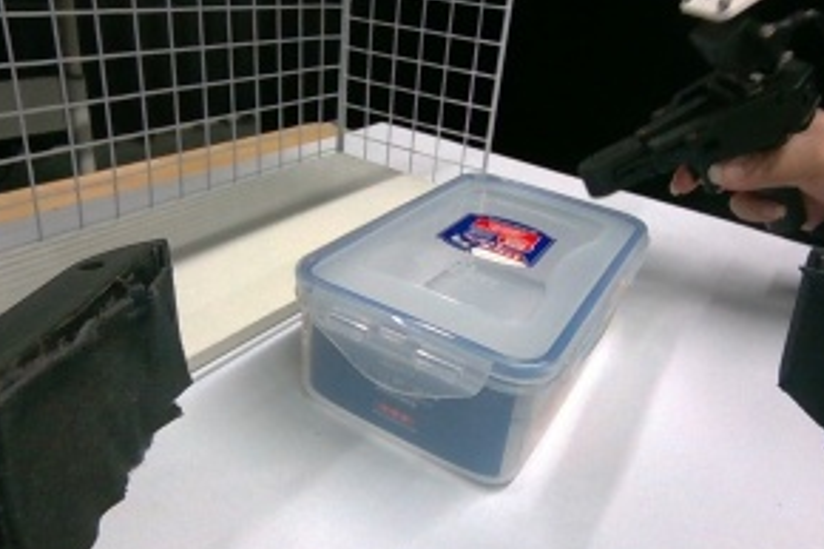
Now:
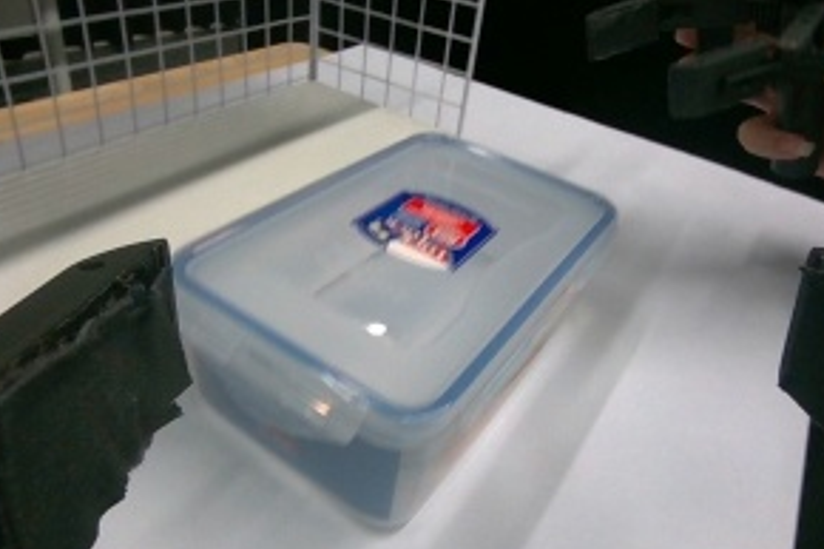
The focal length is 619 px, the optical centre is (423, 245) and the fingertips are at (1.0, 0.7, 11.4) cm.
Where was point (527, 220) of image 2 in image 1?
[576, 233]
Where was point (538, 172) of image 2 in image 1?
[575, 200]
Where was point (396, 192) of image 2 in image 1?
[464, 214]
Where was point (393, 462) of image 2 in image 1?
[507, 414]
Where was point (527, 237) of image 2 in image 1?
[579, 244]
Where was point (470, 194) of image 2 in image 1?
[525, 215]
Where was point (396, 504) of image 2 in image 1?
[505, 460]
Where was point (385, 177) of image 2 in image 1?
[450, 205]
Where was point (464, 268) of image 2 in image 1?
[538, 266]
